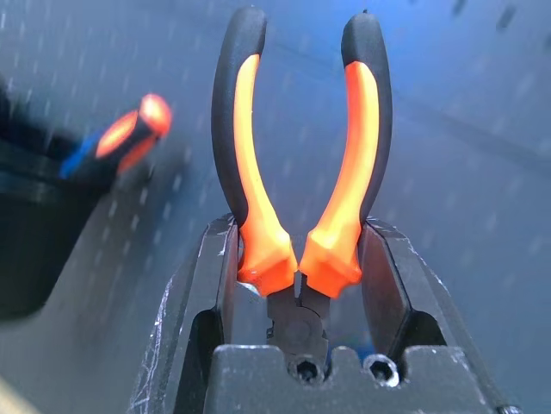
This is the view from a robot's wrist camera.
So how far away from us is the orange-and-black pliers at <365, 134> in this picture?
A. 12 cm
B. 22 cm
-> A
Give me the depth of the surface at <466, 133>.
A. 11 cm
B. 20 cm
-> B
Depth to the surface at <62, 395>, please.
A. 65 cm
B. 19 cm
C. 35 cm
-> C
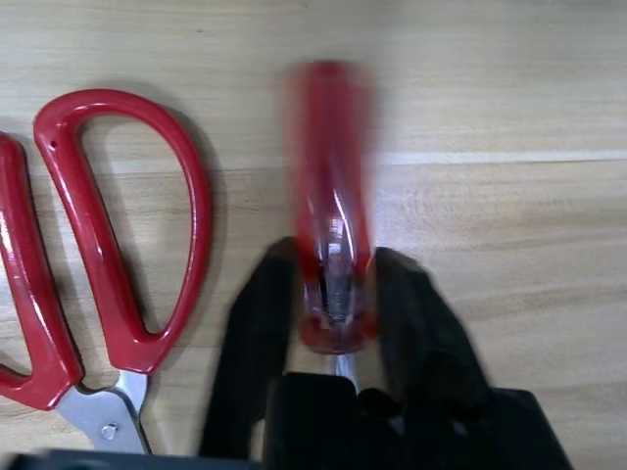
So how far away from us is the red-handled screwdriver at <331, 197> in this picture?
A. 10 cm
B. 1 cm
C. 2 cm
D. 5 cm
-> A
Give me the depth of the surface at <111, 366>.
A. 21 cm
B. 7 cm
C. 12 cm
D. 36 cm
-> C
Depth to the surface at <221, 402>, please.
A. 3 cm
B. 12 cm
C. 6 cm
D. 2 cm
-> C
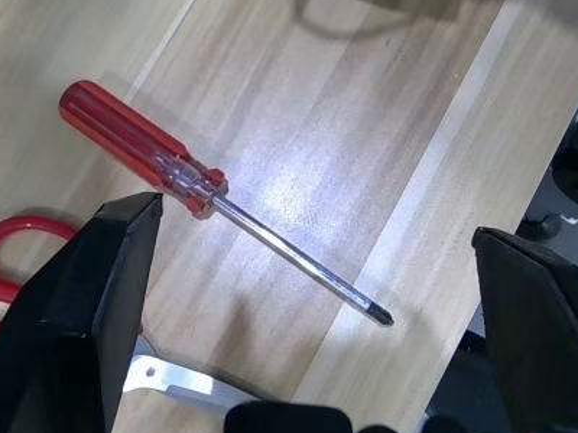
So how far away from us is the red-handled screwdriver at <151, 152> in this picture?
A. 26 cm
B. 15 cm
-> A
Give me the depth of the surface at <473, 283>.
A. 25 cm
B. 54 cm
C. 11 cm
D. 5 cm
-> A
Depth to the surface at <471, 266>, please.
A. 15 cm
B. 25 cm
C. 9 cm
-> B
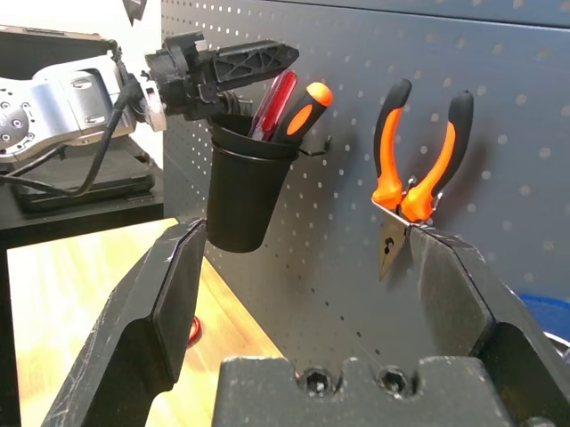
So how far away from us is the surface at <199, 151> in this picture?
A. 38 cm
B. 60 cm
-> B
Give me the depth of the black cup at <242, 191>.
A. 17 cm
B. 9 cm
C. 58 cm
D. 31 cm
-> D
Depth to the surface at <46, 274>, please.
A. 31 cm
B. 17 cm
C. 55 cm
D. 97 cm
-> C
